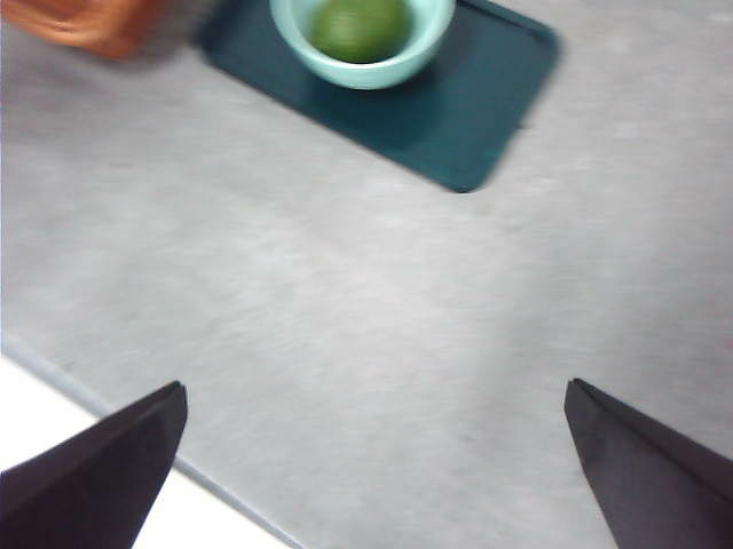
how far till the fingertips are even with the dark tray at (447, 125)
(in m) About 0.307 metres along the axis.
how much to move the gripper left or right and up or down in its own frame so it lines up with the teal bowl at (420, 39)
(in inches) You'd move 1.3 inches right and 3.7 inches up.
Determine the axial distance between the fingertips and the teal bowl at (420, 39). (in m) Around 0.319 metres forward.
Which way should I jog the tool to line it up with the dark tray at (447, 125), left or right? I'm going with right.
